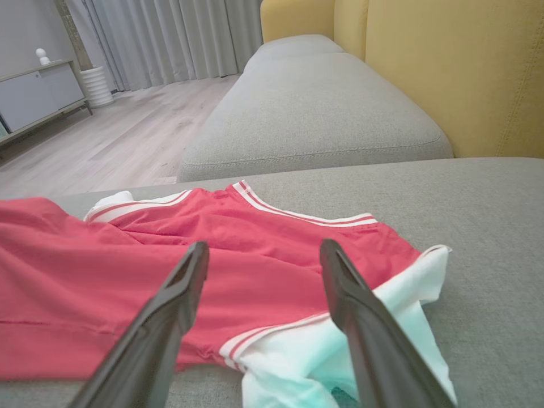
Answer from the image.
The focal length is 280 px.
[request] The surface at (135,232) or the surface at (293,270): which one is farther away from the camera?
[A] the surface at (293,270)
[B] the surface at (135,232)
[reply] [B] the surface at (135,232)
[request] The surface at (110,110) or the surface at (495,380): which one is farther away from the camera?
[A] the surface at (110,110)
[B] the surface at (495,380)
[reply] [A] the surface at (110,110)
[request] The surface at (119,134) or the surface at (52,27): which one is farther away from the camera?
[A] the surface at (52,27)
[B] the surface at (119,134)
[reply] [A] the surface at (52,27)
